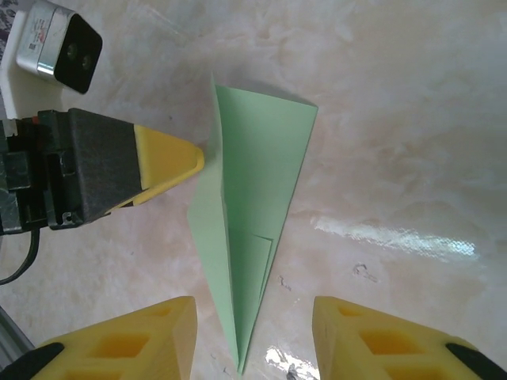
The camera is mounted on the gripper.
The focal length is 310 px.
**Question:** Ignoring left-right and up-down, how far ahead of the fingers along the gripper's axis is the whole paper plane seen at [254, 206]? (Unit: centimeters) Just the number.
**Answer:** 12.8

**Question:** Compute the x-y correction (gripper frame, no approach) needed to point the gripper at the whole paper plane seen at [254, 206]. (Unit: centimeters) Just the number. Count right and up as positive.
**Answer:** 0.1, -3.2

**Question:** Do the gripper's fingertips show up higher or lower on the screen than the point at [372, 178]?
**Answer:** lower

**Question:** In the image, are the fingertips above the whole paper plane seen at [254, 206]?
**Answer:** no

